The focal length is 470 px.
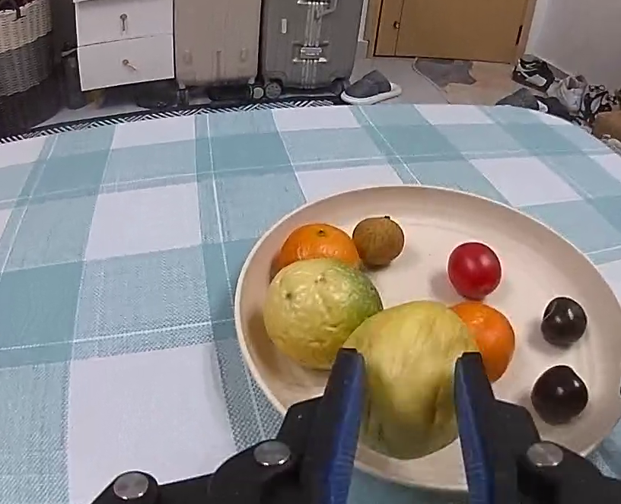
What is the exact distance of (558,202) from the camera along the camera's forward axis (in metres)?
0.389

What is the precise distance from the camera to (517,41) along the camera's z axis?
240.5 cm

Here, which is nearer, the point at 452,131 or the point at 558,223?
the point at 558,223

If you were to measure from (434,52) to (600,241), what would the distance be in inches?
92.73

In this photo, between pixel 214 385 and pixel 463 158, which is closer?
pixel 214 385

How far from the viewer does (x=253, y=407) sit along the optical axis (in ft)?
0.759

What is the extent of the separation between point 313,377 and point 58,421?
0.473 ft

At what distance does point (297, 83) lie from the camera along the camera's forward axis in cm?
180.1

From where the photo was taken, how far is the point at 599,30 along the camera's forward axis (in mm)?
1908

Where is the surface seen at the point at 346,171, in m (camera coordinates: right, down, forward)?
(0.031, -0.071, 0.411)

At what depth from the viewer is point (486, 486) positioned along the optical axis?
7.0cm

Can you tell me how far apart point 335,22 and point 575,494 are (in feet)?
6.061

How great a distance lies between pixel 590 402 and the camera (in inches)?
8.31

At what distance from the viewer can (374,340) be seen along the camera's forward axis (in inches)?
4.98

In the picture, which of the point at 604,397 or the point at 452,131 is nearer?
the point at 604,397

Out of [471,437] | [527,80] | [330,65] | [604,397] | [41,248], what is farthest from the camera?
[527,80]

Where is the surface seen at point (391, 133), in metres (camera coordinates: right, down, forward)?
(0.083, -0.125, 0.475)

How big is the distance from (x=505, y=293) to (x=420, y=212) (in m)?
0.090

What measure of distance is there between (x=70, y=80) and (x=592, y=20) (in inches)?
100.72

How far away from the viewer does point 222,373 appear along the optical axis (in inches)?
9.71

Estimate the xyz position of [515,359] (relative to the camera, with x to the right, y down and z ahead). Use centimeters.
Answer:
(11.7, 6.4, 24.7)

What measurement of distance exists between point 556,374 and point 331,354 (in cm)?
11.5

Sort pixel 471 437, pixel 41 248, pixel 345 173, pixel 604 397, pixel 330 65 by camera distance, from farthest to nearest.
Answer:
pixel 330 65
pixel 345 173
pixel 41 248
pixel 604 397
pixel 471 437
